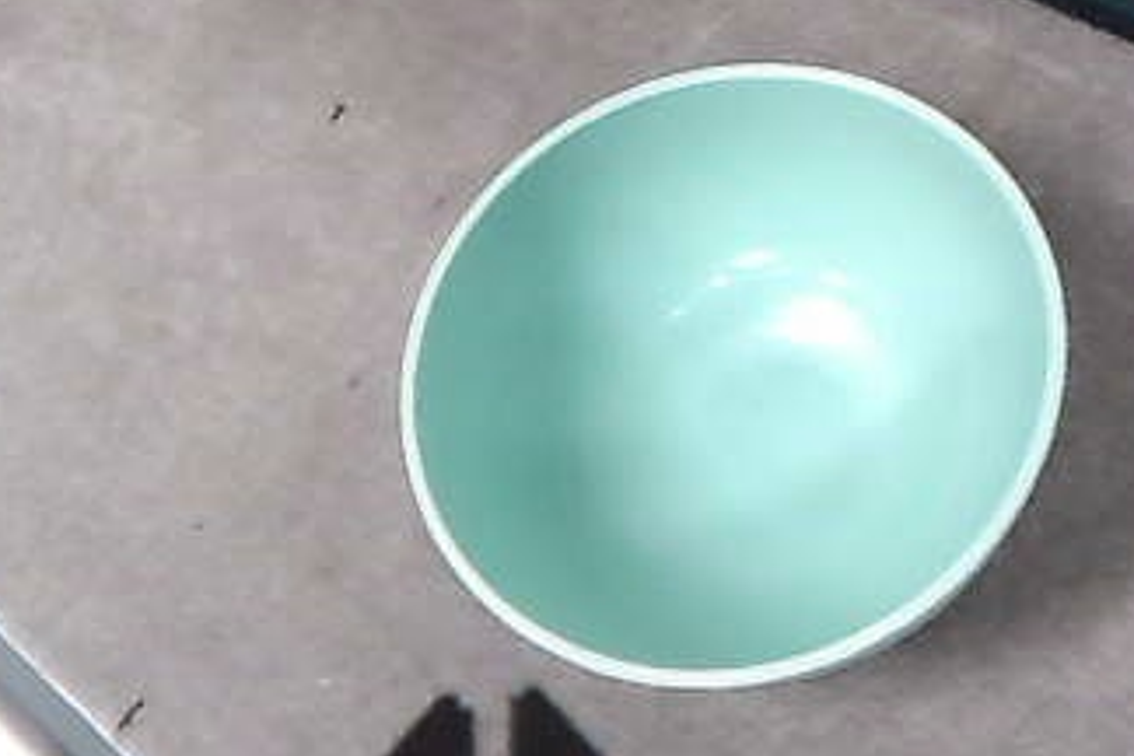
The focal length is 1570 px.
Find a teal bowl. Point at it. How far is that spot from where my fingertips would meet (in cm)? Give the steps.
Where the fingertips would meet: at (495, 745), depth ≈ 12.3 cm
Teal bowl: at (736, 372), depth ≈ 33.5 cm
Forward = object depth - fingertip depth = 33.5 - 12.3 = 21.2 cm
Right of the fingertips ≈ 5.3 cm
Down from the fingertips ≈ -2.8 cm
Distance = sqrt(forward^2 + right^2 + down^2) = sqrt(21.2^2 + 5.3^2 + (-2.8)^2) = 22.0 cm
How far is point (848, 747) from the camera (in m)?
0.302
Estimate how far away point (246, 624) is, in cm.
35.7
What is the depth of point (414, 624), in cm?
34.3
